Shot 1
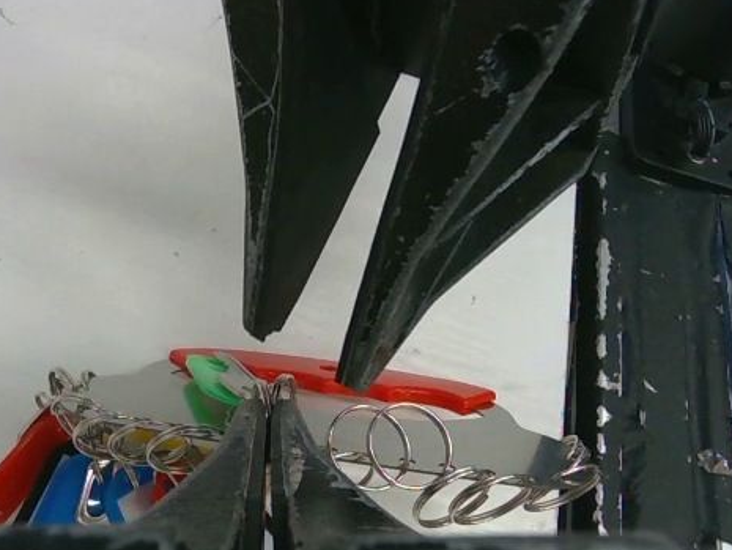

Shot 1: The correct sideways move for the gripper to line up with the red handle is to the left.
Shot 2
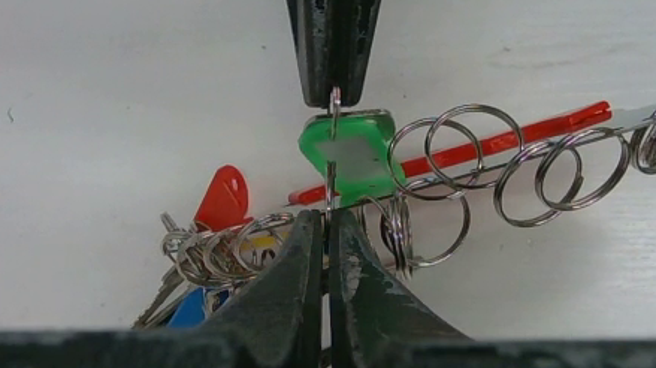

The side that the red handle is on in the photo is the right.
